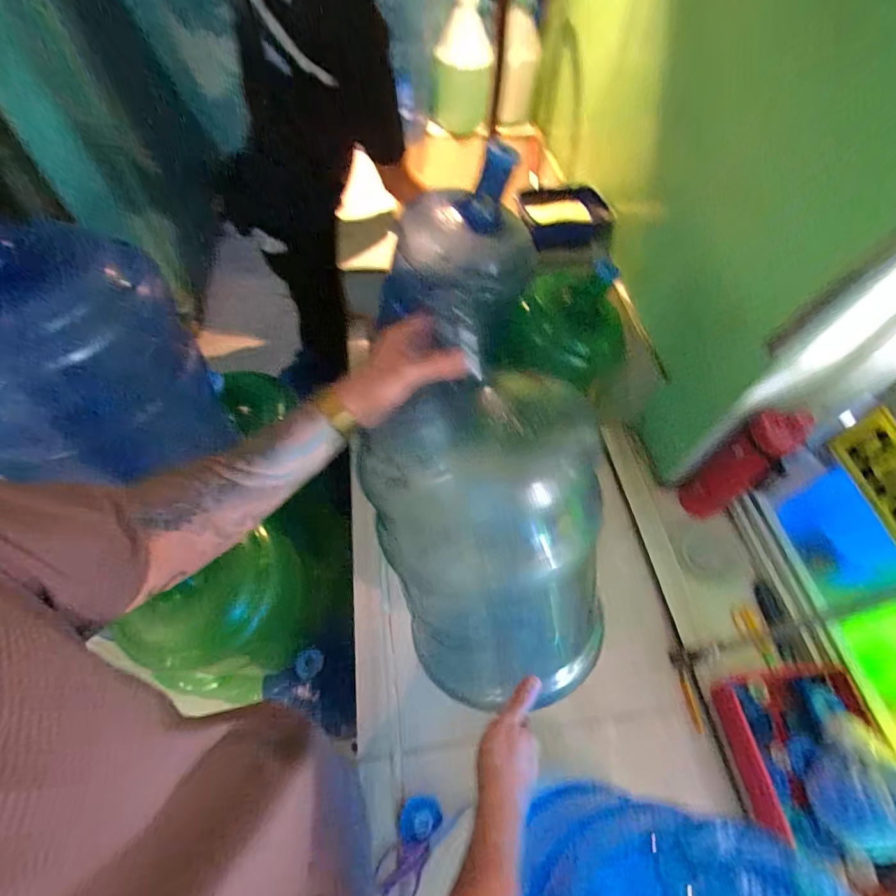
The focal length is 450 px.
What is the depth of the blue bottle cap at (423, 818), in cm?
61.0
